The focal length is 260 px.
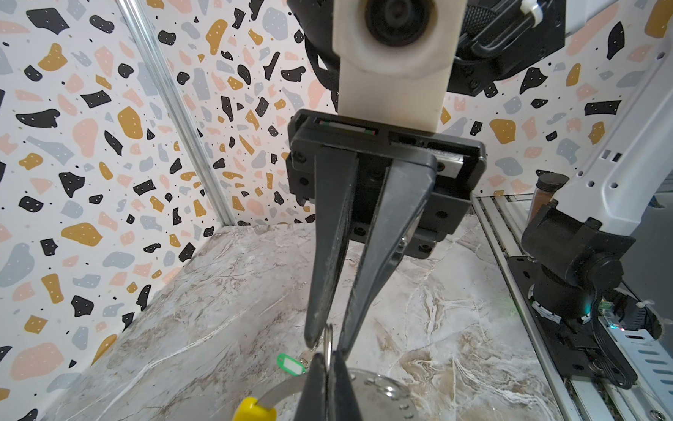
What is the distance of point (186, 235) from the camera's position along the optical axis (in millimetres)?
691

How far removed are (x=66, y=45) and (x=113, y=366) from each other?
1.855 ft

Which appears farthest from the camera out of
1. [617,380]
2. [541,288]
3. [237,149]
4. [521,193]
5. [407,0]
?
[237,149]

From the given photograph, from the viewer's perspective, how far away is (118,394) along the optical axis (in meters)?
0.377

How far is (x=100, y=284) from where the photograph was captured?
48.4cm

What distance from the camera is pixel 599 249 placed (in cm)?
29.2

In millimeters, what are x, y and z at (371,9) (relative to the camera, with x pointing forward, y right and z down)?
(80, 10, -56)

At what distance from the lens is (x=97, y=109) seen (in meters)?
0.510

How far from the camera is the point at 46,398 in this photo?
1.283 ft

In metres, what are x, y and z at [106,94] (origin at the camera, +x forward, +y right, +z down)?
(0.528, -0.491, -0.231)

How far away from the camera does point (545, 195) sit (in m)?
0.452

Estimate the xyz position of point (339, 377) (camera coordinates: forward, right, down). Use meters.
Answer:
(0.076, 0.001, 0.048)

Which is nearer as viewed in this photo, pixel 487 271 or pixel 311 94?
pixel 487 271

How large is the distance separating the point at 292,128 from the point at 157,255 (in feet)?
2.134

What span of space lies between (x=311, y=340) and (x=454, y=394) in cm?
31.4

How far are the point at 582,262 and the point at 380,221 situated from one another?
32.9cm

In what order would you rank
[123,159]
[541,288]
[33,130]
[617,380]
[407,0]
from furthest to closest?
1. [123,159]
2. [33,130]
3. [541,288]
4. [617,380]
5. [407,0]

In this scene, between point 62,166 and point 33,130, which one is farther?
point 62,166

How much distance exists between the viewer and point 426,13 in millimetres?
78

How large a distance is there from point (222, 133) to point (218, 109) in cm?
5.7

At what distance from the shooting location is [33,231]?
400 millimetres

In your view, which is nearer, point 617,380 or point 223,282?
point 617,380

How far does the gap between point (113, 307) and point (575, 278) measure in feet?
2.570
